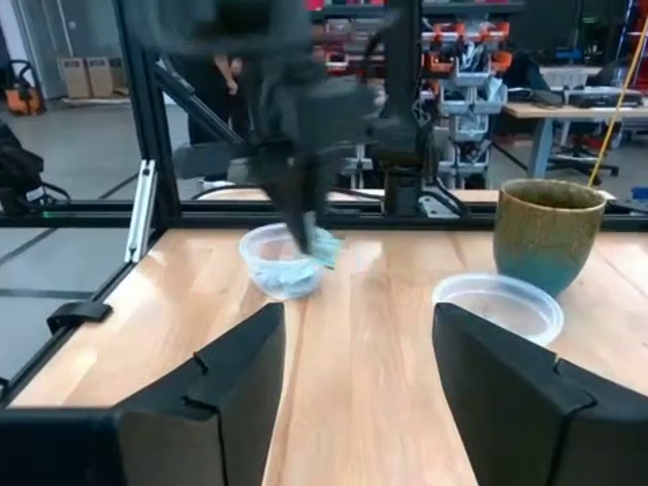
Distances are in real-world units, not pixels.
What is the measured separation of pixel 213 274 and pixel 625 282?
1.591 ft

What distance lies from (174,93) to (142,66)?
0.167 ft

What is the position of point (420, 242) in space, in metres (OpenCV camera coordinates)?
(0.135, -0.001, 0.613)

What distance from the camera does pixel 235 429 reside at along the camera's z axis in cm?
6.5

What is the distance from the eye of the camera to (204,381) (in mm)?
65

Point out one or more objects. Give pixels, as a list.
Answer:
- sachet [326,246]

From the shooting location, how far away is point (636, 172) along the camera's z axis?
3.36m

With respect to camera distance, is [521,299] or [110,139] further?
[110,139]

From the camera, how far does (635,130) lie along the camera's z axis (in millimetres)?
4067

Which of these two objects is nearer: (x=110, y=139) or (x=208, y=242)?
(x=208, y=242)

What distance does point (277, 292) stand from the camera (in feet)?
1.57

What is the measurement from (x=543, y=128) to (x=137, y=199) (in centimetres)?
227.8

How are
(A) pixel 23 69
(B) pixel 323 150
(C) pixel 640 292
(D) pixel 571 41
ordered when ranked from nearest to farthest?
1. (B) pixel 323 150
2. (C) pixel 640 292
3. (D) pixel 571 41
4. (A) pixel 23 69

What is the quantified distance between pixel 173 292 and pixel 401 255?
28.9cm

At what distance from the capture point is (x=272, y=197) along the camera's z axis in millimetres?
329

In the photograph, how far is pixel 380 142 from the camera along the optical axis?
59.6 centimetres

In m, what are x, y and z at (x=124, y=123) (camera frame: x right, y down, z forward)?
(-2.268, -1.357, 4.896)

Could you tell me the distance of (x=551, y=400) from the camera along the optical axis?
6.2 centimetres
